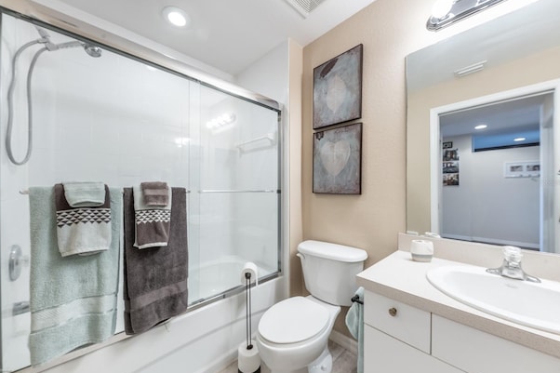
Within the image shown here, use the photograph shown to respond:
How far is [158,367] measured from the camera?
3.73 ft

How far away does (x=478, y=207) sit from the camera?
42.4 inches

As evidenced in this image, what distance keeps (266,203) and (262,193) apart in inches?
3.7

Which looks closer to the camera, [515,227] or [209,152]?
[515,227]

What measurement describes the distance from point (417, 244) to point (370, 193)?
1.38 feet

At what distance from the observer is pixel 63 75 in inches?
49.9

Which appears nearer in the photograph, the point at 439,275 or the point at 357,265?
the point at 439,275

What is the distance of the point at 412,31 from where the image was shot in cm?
126

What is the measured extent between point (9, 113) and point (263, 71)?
5.40 ft

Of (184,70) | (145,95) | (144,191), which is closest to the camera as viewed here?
(144,191)

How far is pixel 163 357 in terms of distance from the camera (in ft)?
3.78

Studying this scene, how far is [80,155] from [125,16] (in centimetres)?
103

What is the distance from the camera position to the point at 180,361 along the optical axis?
122 centimetres

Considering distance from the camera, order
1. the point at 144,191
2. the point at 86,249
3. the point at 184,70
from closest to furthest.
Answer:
the point at 86,249 → the point at 144,191 → the point at 184,70

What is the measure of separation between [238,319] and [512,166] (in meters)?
1.73

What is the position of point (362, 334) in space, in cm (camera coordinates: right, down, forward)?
(43, 77, 115)

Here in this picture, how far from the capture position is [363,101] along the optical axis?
1467 mm

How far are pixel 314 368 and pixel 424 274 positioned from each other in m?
0.93

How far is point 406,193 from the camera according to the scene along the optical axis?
4.22ft

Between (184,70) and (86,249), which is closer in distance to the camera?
(86,249)

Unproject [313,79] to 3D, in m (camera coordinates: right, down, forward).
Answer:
(0.27, -0.89, 1.78)

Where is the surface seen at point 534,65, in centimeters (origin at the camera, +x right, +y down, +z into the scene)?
(107, -51, 93)

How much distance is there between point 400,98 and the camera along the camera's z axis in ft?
4.28
